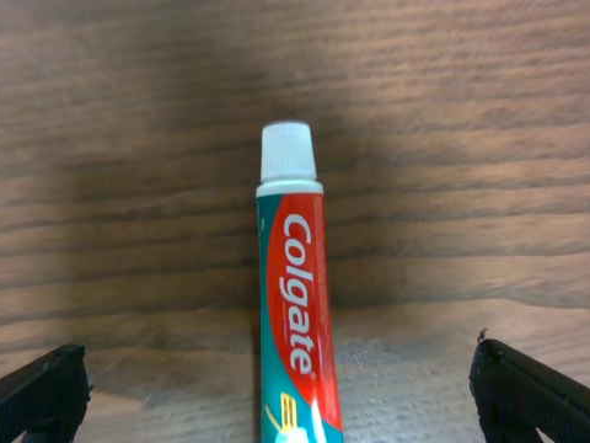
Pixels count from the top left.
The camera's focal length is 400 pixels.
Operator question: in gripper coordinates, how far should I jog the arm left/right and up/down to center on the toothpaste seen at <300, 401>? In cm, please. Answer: right: 0.9 cm and down: 2.9 cm
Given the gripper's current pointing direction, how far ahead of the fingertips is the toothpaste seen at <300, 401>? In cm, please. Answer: about 1.3 cm
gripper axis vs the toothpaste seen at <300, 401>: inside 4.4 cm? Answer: yes
